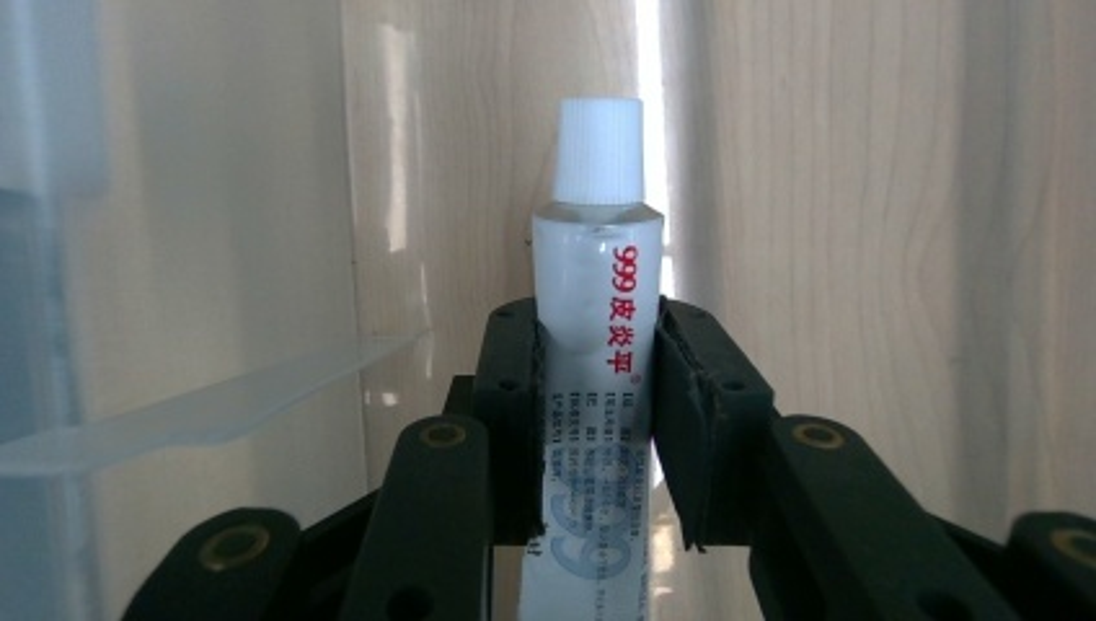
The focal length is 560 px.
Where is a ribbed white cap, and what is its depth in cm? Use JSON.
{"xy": [598, 164], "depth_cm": 8.9}
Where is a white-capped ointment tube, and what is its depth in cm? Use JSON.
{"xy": [595, 228], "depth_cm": 8.6}
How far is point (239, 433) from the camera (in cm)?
15.0
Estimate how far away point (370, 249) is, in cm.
14.9
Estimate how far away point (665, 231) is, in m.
0.150
